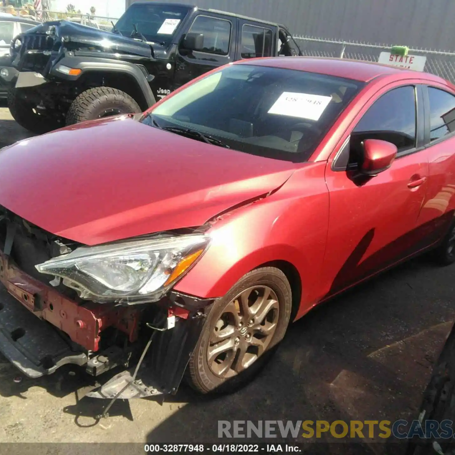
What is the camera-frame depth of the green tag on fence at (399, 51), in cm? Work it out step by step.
Opposite edges: (390, 48), (408, 52)
Real span across the view ~ 31.5 cm
Apparent span = sqrt((408 - 390)**2 + (52 - 48)**2) = 18 px
Focal length ~ 470 px
Depth = focal length * real span / apparent span = 470 * 31.5 / 18 = 822.5 cm
